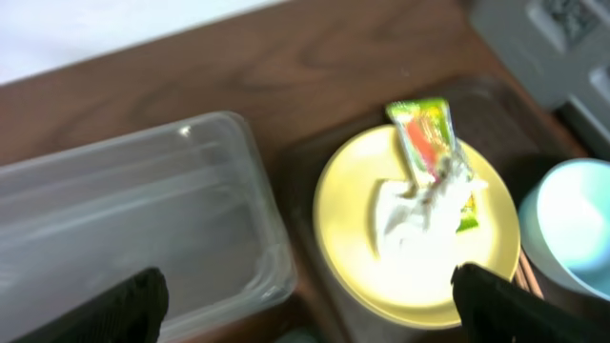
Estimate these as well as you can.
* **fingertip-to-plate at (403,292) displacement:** right by 8.6 cm / down by 14.3 cm / forward by 12.8 cm
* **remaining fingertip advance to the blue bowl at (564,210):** 18.7 cm
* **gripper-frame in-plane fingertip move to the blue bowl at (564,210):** right by 25.6 cm / down by 9.5 cm
